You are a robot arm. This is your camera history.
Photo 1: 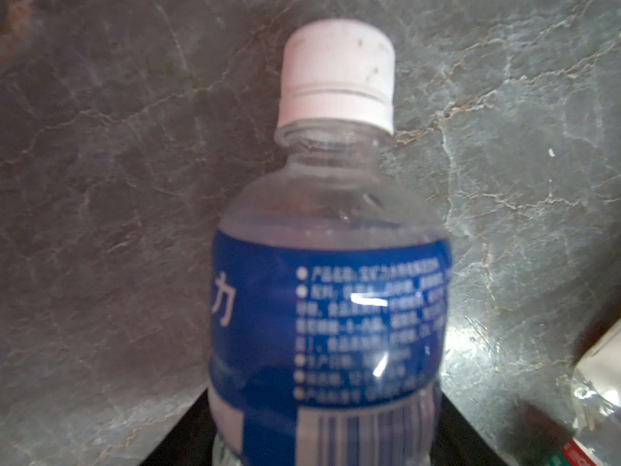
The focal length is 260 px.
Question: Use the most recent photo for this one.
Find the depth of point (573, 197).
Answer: roughly 11.1 centimeters

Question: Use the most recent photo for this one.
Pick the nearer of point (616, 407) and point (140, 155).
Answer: point (140, 155)

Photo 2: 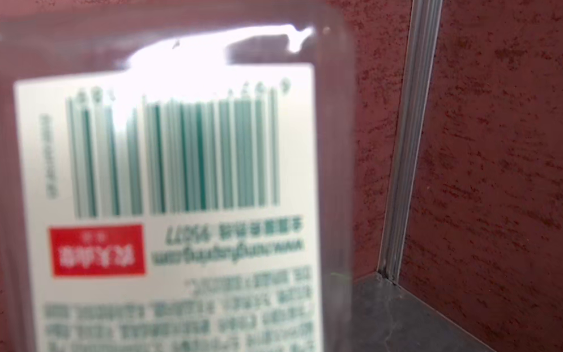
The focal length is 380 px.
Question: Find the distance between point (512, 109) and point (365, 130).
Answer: roughly 21.8 centimeters

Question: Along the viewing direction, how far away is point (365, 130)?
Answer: roughly 79.5 centimeters

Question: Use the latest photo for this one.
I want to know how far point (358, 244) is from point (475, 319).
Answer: roughly 24.5 centimeters

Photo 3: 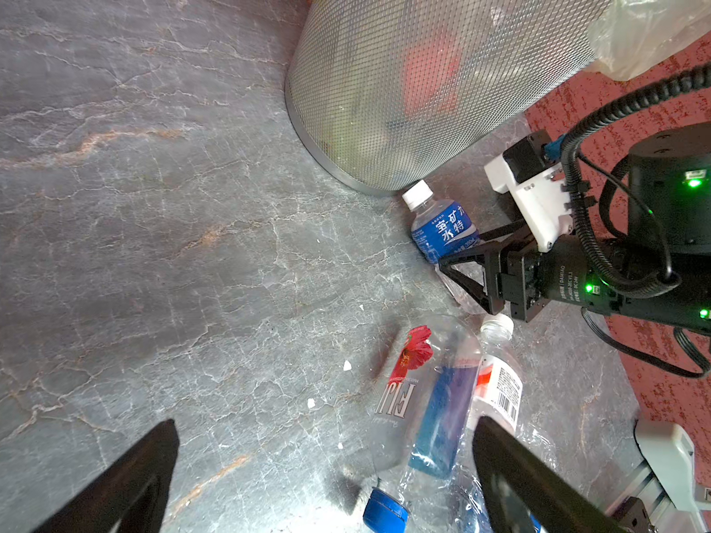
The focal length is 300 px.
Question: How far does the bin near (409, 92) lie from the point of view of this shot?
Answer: roughly 25.8 centimeters

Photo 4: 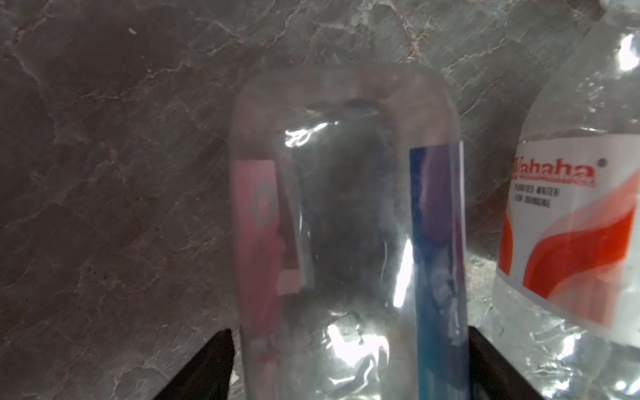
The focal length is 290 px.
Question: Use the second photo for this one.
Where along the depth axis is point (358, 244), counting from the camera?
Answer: roughly 89.7 centimeters

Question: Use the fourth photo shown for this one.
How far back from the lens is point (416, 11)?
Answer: roughly 11.7 centimeters

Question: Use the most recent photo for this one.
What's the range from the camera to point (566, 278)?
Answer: roughly 7.8 centimeters

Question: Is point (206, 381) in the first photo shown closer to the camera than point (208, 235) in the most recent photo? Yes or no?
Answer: yes

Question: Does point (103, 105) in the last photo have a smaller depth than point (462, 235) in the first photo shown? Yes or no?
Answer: no

